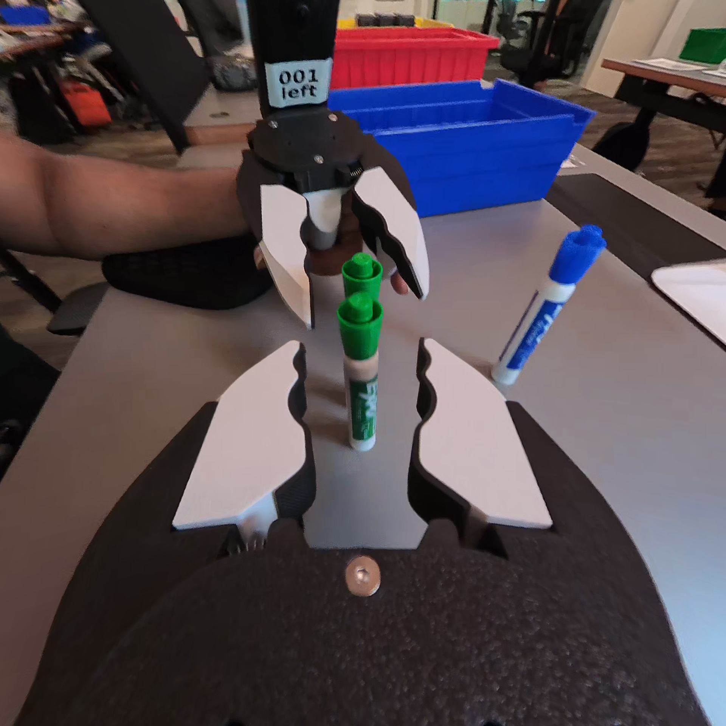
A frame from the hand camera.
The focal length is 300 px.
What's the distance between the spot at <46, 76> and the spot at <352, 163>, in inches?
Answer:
The distance is about 181.9 in.
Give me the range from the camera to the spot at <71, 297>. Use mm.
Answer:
433 mm or so.
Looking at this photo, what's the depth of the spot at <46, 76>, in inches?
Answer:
I'd say 110.0 in.
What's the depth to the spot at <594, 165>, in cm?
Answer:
53.0 cm.
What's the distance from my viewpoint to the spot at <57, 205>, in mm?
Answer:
About 291 mm.
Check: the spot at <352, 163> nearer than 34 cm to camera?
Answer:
Yes
